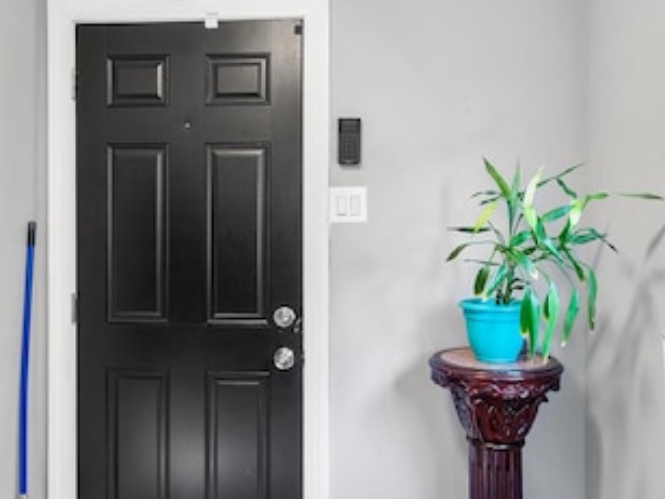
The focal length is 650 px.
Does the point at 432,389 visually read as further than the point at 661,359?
Yes

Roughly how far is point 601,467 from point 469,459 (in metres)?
0.42

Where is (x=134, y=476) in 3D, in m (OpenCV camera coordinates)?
(-0.73, 0.83, 2.41)

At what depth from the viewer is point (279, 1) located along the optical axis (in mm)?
2308

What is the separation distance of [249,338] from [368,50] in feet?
3.67

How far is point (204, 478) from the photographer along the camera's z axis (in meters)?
2.40

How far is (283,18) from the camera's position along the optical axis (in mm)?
2321

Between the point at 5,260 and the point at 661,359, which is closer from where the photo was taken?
the point at 661,359

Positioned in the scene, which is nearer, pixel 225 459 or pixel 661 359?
pixel 661 359

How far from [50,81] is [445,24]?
1.44 meters

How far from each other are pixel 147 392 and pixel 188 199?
28.3 inches

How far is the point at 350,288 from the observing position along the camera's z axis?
235cm

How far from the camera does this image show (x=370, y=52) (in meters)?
2.32

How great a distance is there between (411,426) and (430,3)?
1.51 metres

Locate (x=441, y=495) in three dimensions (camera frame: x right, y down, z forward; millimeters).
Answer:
(387, 875, 2358)

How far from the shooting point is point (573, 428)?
7.65ft

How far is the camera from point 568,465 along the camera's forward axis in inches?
91.9

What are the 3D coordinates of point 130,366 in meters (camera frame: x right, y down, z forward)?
(-0.74, 0.42, 2.39)

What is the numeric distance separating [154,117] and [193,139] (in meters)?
0.17

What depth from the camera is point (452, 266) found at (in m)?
2.32

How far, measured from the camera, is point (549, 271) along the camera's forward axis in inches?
90.6
